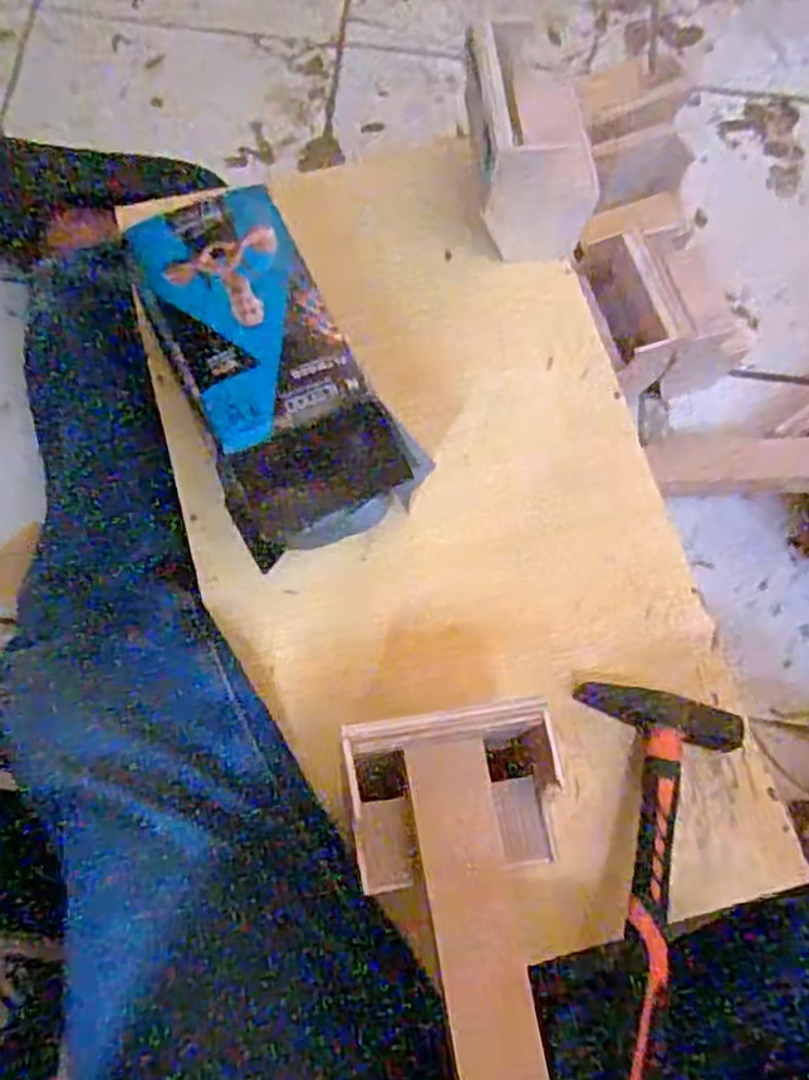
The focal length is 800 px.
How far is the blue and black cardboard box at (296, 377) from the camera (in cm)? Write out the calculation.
Opposite edges: (191, 199), (360, 533)
Physical size ≈ 22.8 cm
Size in pixels = sqrt((360 - 191)^2 + (533 - 199)^2) = 374 px
Distance = focal length * physical size / size in pixels = 800 * 22.8 / 374 = 48.8 cm
